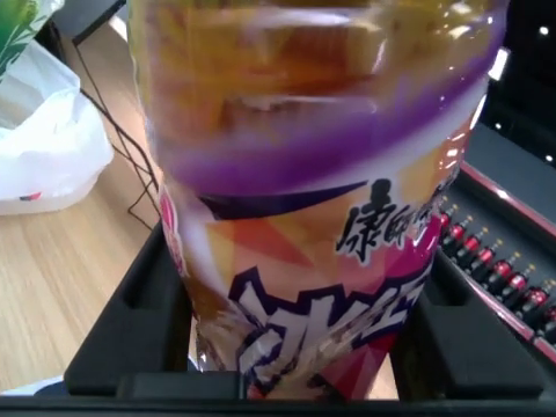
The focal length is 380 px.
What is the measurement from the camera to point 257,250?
0.067 metres

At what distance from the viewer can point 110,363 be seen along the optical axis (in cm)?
6.6

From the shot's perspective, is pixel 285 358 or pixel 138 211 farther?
pixel 138 211

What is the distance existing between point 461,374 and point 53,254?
1.057ft

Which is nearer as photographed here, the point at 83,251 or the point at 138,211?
the point at 83,251

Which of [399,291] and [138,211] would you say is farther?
[138,211]

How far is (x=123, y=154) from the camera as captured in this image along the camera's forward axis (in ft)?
1.882

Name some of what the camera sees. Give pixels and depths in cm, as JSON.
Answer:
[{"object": "tea bottle", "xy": [314, 174], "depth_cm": 5.9}]

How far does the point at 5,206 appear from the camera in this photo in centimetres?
27.5

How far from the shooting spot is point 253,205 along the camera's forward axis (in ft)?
0.204

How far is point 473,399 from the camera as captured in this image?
0.066 metres

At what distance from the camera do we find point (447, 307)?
0.268 feet

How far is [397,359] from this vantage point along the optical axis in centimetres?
9.2

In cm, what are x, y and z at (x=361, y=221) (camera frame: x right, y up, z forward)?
(1.4, -0.2, 6.5)

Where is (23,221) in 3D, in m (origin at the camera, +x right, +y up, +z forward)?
(-0.214, -0.011, 0.305)

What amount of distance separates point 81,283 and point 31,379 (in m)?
0.106

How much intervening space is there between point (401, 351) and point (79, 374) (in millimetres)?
68

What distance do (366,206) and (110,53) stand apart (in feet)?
2.436
